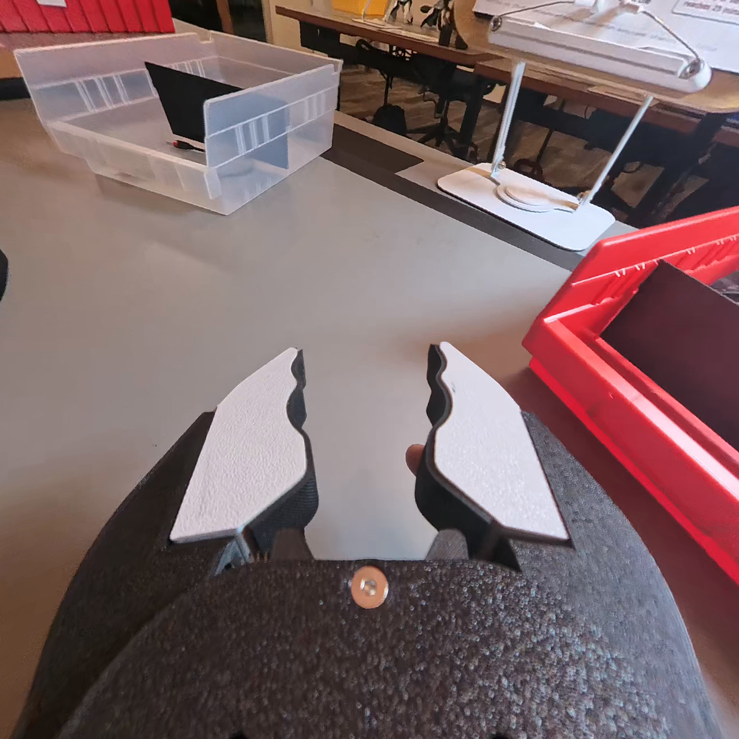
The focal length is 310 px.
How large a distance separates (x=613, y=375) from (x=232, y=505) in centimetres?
21.4

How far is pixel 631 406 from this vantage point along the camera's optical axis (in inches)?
6.83

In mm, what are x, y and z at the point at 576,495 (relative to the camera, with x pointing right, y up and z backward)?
(45, -28, -68)

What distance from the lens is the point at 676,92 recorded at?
282 millimetres

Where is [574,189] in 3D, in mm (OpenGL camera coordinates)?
(1330, 1170, -2016)

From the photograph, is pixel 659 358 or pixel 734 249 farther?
pixel 734 249

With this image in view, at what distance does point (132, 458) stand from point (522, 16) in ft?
1.753

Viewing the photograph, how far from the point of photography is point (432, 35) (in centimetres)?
150.2

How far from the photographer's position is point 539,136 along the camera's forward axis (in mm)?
2931

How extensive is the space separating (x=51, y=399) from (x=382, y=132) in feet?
2.095

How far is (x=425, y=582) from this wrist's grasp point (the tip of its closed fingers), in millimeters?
104

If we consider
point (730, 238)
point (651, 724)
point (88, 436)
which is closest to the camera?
point (651, 724)

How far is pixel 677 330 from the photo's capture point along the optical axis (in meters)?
0.226

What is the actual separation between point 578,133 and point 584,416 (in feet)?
5.295

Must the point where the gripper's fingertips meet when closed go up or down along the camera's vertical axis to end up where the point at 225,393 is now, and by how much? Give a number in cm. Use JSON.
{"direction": "down", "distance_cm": 2.5}

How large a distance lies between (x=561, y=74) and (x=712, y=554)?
180.2 centimetres

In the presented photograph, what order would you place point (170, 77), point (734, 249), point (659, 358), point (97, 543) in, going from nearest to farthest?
point (97, 543)
point (659, 358)
point (734, 249)
point (170, 77)

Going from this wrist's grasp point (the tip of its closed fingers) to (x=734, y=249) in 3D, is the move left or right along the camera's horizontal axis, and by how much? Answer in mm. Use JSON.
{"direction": "right", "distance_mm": 336}

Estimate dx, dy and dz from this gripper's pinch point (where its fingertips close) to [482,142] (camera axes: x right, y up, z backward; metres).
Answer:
(1.060, 2.112, -2.753)

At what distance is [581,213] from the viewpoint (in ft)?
1.446

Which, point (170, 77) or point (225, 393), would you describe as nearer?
point (225, 393)

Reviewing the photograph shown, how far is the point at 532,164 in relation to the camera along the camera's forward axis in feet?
5.660

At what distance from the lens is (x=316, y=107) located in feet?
1.352

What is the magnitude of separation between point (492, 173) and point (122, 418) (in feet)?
1.822

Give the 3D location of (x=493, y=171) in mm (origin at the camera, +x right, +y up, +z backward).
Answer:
(190, 303, -475)

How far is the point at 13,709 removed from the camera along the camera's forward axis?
4.62 inches

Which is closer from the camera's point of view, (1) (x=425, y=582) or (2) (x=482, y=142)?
(1) (x=425, y=582)
